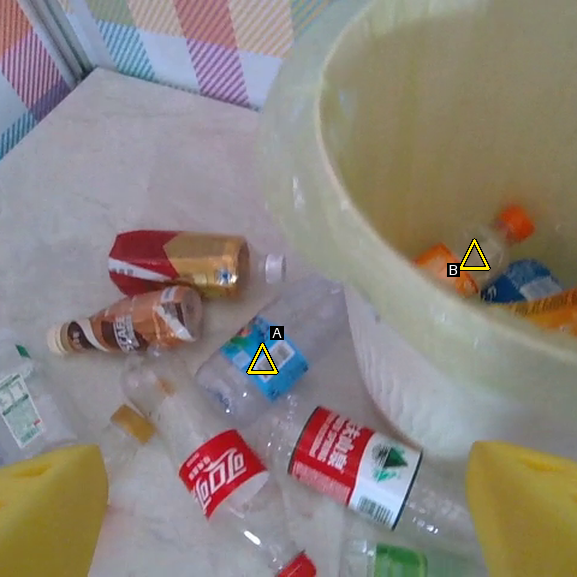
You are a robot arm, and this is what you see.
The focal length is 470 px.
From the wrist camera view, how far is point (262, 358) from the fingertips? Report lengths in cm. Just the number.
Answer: 31.4
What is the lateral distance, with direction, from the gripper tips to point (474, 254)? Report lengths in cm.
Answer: 17.7 right
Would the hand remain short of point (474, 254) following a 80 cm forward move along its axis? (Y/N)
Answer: N.
